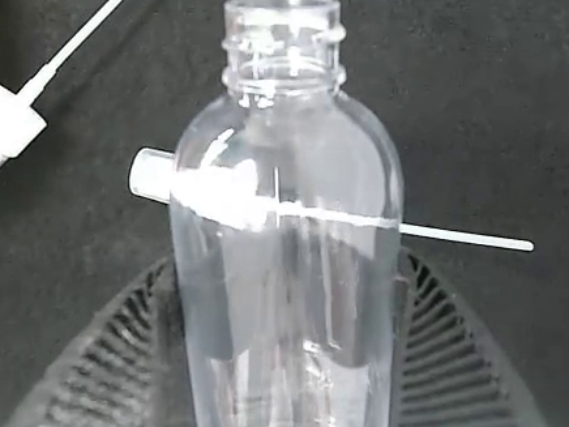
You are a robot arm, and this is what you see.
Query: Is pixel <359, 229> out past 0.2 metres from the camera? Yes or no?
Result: No
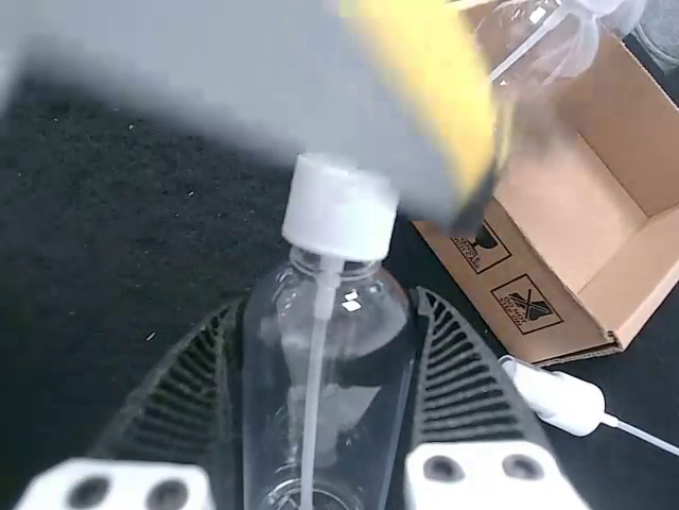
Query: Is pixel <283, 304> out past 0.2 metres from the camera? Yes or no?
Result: No
